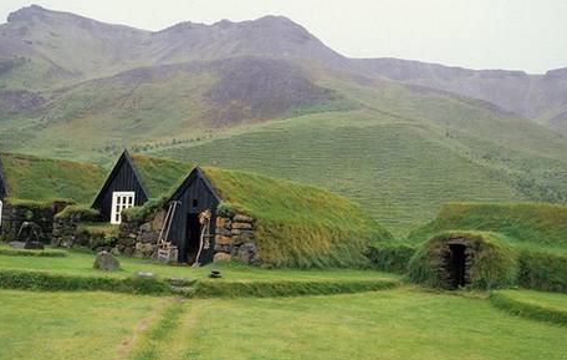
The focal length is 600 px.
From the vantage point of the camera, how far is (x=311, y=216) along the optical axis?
31.5 metres

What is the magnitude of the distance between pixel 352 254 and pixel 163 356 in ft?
68.7

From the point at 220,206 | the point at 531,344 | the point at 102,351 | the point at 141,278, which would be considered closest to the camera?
the point at 102,351

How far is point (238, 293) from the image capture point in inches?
769

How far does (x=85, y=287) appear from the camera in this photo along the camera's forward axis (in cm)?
1807

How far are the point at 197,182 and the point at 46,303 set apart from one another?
13105mm

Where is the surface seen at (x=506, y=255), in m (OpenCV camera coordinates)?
(9.07, 3.09, 24.66)

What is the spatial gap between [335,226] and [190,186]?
8283 millimetres

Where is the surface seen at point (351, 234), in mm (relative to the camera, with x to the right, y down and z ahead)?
(3641, 2949, 32429)

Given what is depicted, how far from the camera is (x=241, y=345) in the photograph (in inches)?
486

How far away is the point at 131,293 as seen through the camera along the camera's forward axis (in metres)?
18.2

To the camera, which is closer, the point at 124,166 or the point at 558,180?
the point at 124,166

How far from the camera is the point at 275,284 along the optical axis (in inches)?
820

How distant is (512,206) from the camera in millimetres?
31237

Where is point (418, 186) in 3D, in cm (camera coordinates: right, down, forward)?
(1435, 68, 6451)

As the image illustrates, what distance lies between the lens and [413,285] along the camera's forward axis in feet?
85.5

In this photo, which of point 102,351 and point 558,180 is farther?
point 558,180

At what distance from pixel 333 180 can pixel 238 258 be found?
44246 millimetres

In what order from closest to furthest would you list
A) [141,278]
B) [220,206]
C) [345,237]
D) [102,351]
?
1. [102,351]
2. [141,278]
3. [220,206]
4. [345,237]

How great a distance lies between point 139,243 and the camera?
94.8 ft

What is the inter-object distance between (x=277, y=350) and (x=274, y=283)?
28.5 ft

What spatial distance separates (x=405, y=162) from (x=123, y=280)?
58.1 meters

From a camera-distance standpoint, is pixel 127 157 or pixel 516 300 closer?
pixel 516 300
